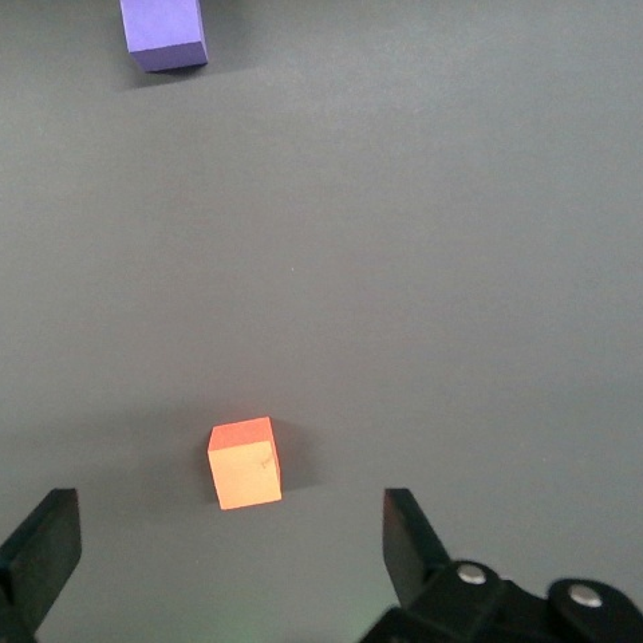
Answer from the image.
Query: Let's figure out how wide the orange block is. [metres]
Result: about 0.062 m
Query: Camera-to-orange block range? [metres]
Result: about 0.490 m
